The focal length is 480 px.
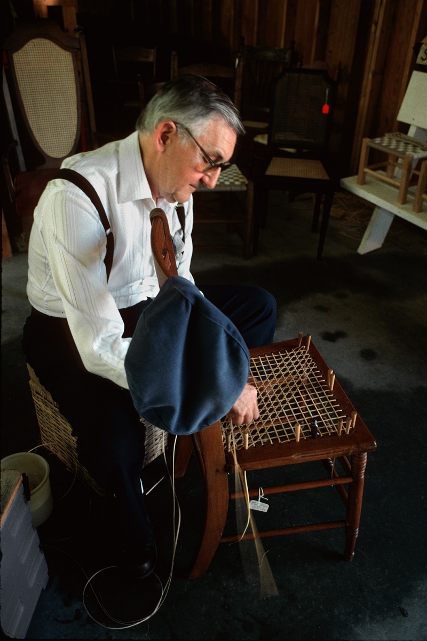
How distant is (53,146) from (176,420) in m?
2.80

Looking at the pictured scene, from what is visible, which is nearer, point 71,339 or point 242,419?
point 242,419

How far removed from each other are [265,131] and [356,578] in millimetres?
3970

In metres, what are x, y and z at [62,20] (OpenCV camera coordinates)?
(-1.39, -2.75, 4.43)

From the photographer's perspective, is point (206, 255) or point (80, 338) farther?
point (206, 255)

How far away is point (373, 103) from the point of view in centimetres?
412

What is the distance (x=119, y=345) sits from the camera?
130cm

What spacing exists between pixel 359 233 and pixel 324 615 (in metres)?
3.01

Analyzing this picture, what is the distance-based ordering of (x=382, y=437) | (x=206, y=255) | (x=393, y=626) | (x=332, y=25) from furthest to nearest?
(x=332, y=25), (x=206, y=255), (x=382, y=437), (x=393, y=626)

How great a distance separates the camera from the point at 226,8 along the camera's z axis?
5.58 m

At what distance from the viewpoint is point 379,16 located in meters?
3.80

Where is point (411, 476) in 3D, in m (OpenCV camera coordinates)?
(0.76, 0.60, 1.85)

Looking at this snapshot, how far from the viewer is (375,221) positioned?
341 centimetres

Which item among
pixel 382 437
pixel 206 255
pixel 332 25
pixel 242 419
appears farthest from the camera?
pixel 332 25

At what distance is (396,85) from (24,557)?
13.7 feet

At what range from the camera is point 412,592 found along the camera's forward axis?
4.86 feet

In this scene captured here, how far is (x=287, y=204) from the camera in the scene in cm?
430

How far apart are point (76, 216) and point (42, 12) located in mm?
3658

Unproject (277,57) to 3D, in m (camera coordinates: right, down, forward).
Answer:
(0.49, -2.02, 3.71)

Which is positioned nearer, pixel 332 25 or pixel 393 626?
pixel 393 626

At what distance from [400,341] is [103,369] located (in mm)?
1858

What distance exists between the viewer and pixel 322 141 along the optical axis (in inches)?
135

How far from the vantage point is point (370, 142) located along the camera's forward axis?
308 centimetres
